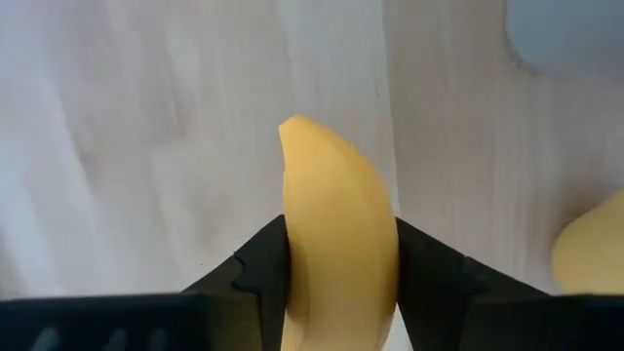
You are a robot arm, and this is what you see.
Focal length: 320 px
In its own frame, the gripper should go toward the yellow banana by 4 millimeters left and 14 millimeters up.
